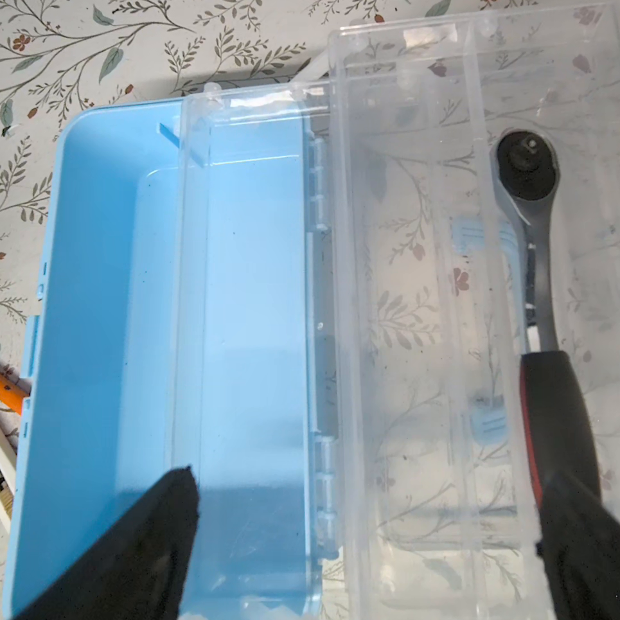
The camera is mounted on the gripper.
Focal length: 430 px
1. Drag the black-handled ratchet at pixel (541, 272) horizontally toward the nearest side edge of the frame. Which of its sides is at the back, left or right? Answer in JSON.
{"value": "left"}
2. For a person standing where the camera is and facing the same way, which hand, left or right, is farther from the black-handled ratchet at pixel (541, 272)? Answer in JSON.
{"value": "left"}
